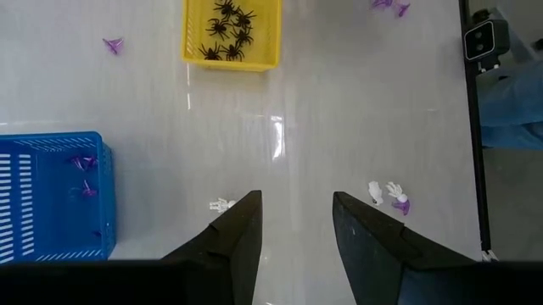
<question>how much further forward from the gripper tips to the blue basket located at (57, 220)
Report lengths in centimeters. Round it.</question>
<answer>Still 19 centimeters.</answer>
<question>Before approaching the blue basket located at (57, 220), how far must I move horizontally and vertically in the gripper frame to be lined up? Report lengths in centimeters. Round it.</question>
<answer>Aligning the claw with the blue basket located at (57, 220) in the gripper's frame takes 28 centimeters to the left and 13 centimeters down.</answer>
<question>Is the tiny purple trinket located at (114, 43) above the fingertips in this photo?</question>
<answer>Yes.</answer>
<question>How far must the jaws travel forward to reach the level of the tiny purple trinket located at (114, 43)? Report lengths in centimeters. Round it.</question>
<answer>The tiny purple trinket located at (114, 43) is 28 centimeters ahead.</answer>
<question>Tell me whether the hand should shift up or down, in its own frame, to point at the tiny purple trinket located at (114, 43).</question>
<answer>For pointing at the tiny purple trinket located at (114, 43), the required vertical shift in the gripper's frame is up.</answer>
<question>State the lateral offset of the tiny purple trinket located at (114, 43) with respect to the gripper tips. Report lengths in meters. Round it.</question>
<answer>For the tiny purple trinket located at (114, 43): 0.22 meters to the left.</answer>
